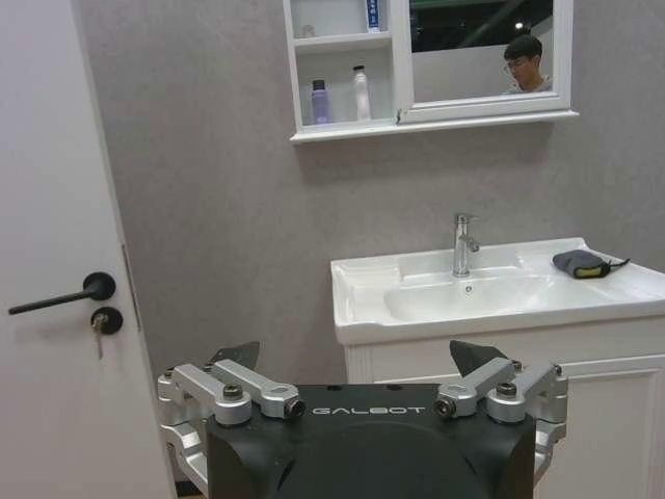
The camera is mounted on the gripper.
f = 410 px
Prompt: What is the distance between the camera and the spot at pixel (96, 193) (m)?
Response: 0.70 meters

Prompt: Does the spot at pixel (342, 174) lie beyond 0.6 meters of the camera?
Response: yep

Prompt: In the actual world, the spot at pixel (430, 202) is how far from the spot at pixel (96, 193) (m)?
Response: 0.92 meters

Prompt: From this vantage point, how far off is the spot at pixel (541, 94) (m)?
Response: 1.12 meters

